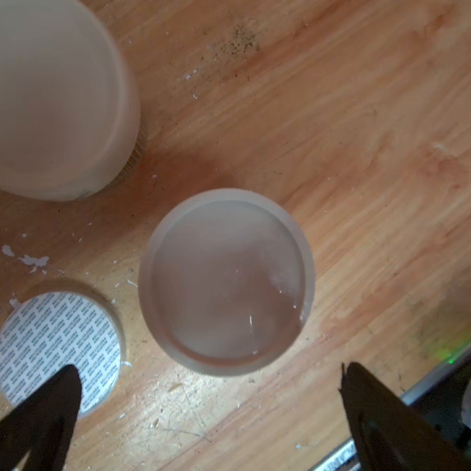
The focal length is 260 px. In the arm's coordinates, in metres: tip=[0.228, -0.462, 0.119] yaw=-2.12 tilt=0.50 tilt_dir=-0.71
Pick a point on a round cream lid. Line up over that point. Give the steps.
Round cream lid: at (225, 281)
Going straight down, the gripper lands at: (202, 340)
Gap right in the picture ≈ 0.011 m
Gap up in the picture ≈ 0.027 m
Picture right, in the arm's axes = (cos(yaw), sin(yaw)) = (cos(-2.12), sin(-2.12)) = (-0.522, -0.853)
Picture up, in the arm's axes = (-sin(yaw), cos(yaw)) = (0.853, -0.522)
Move = gap right × picture right + gap up × picture up = 0.011 × (-0.522, -0.853) + 0.027 × (0.853, -0.522) = (0.017, -0.023) m
Target = tip + move = (0.228, -0.462) + (0.017, -0.023) = (0.245, -0.485) m
Distance to move = √(0.017² + (-0.023)²) = 0.029 m
Already lined up (within 0.02 m)? 0.029 ≥ 0.02, so no
